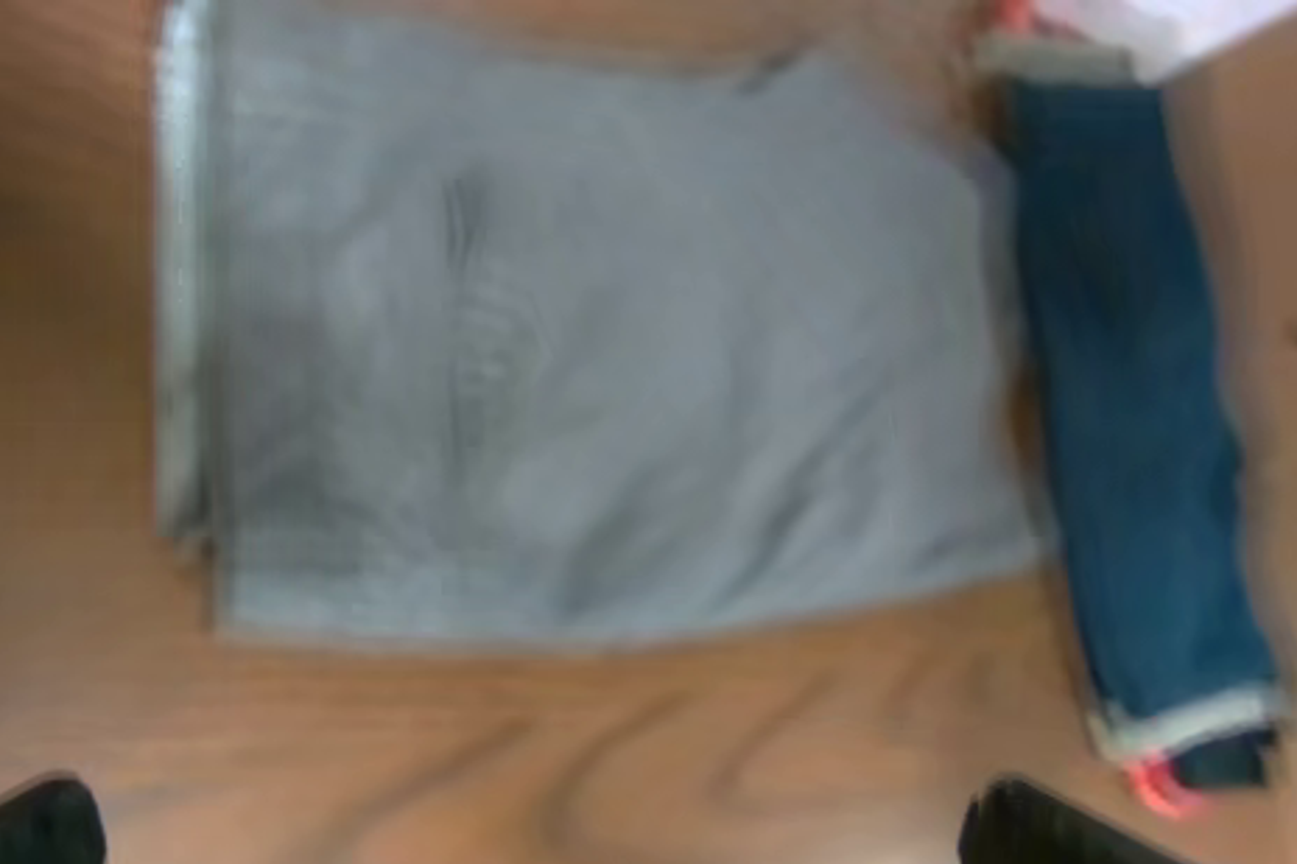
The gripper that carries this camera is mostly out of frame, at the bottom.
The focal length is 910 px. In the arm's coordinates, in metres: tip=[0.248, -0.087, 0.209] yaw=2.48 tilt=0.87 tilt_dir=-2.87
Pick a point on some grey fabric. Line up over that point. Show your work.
Grey fabric: pixel (582, 367)
Spot straight below the gripper: (109, 734)
Error right in the image ≈ 0.184 m
Error up in the image ≈ 0.159 m
Image right, in the arm's axes = (cos(yaw), sin(yaw)) = (cos(2.48), sin(2.48)) = (-0.789, 0.614)
Image up, in the arm's axes = (-sin(yaw), cos(yaw)) = (-0.614, -0.789)
Move = error right × image right + error up × image up = 0.184 × (-0.789, 0.614) + 0.159 × (-0.614, -0.789) = (-0.243, -0.012) m
Goal = tip + move = (0.248, -0.087) + (-0.243, -0.012) = (0.005, -0.099) m
Length of the move = √((-0.243)² + (-0.012)²) = 0.243 m
Lined up already (within 0.02 m)? 0.243 ≥ 0.02, so no
